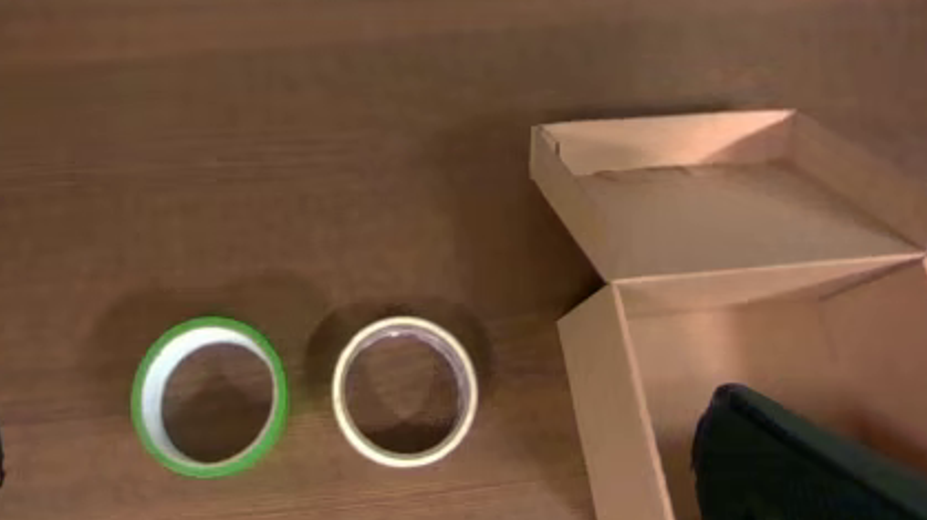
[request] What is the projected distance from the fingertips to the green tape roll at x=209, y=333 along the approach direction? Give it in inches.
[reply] It's 11.1 inches.
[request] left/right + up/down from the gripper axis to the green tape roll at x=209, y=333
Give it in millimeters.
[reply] Go 94 millimeters left and 210 millimeters down.
